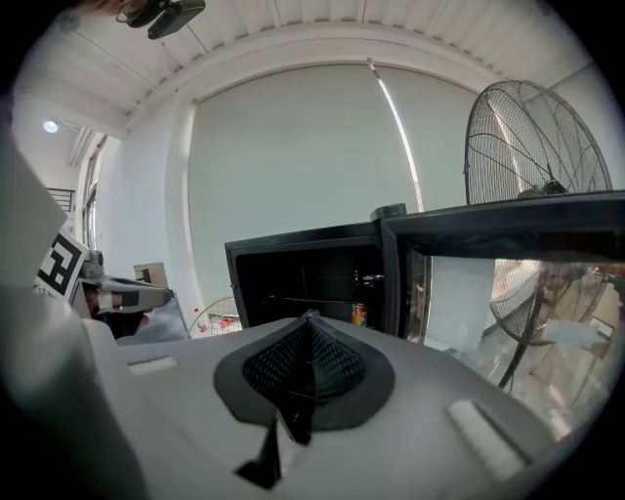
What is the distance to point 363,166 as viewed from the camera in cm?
87.9

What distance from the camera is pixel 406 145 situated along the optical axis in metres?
0.83

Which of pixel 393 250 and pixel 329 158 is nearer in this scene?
pixel 393 250

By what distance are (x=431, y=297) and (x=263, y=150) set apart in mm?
1178

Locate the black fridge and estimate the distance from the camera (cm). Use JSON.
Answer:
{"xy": [303, 278], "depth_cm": 60.2}

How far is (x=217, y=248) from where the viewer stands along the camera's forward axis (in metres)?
1.03

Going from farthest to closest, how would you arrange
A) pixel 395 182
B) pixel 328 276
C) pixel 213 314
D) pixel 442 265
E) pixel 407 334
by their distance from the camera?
pixel 213 314, pixel 395 182, pixel 328 276, pixel 407 334, pixel 442 265

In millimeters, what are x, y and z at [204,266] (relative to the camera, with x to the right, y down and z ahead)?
(-862, 176, 1060)

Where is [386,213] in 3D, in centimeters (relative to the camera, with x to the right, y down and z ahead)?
(8.7, -3.6, 15.5)

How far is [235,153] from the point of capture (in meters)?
0.95

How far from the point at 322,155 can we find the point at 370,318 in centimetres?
96.7

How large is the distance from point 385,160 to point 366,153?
0.444 feet

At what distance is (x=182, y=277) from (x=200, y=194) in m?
0.67

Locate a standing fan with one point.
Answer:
[537,146]

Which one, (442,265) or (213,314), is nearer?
(442,265)

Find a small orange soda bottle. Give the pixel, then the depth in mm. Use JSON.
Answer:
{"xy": [359, 313], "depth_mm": 479}

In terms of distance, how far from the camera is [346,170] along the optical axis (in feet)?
2.93

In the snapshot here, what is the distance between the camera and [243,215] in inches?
38.85

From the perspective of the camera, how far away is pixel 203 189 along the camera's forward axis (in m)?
1.00

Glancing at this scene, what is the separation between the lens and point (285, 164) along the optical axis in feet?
3.04
